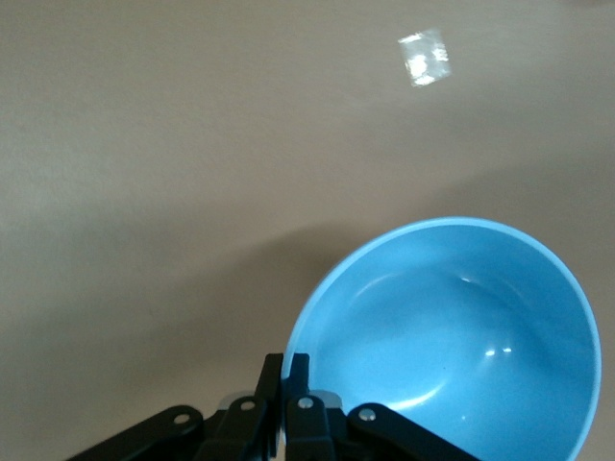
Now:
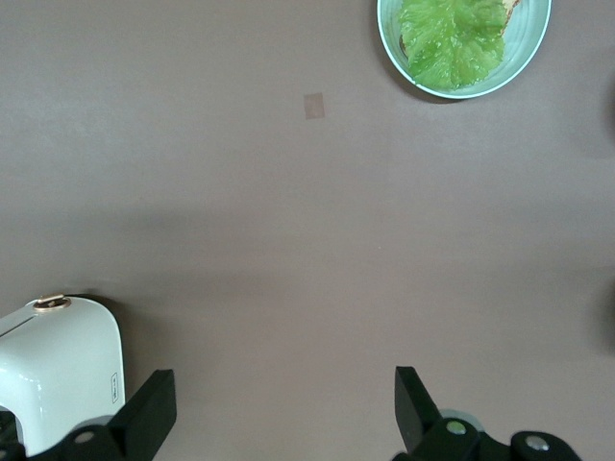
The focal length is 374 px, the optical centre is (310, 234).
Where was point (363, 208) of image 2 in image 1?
[540, 218]
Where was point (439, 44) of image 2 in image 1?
out of view
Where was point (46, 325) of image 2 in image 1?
out of view
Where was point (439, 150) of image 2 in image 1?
out of view
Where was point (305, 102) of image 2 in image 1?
[406, 55]
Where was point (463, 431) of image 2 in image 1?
on the gripper
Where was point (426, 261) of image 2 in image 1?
out of view
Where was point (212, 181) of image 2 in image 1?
[270, 245]
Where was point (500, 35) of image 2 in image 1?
out of view
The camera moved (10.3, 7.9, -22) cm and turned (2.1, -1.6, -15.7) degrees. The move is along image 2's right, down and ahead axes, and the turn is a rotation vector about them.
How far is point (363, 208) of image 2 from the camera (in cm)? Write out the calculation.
Same point in image 1: (540, 218)
Lens distortion: small
Corrected for the turn = (540, 218) rotated by (-2.1, 1.6, 15.7) degrees = (549, 297)
Parallax in x = 549 - 363 = 186 px
Pixels from centre = 549 - 310 = 239 px
Depth = (focal length · move right - pixels from centre · move ahead) / parallax = (374 · 10.3 - 239 · (-22)) / 186 = (3852.2 - (-5258)) / 186 = 9110.2 / 186 = 49.0 cm
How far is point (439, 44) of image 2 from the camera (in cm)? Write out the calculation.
Same point in image 1: out of view, so can't triangulate
Estimated depth ≈ 42.2 cm
